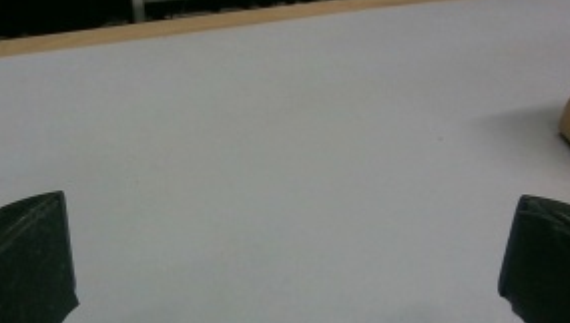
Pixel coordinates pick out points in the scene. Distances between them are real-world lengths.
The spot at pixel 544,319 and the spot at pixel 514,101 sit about 0.284m from each other.
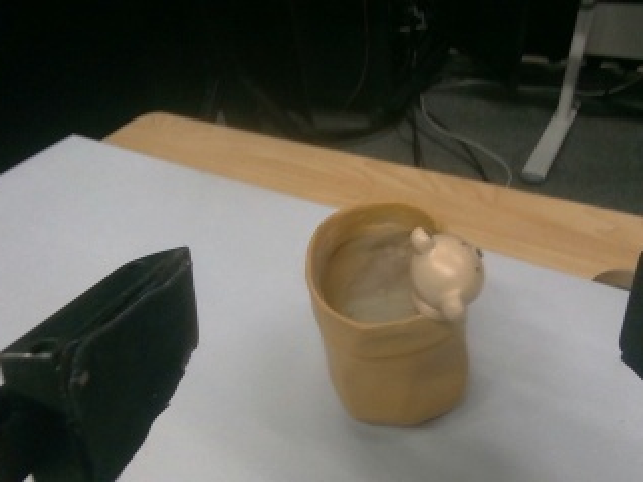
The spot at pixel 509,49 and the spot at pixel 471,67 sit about 0.282m from each other.
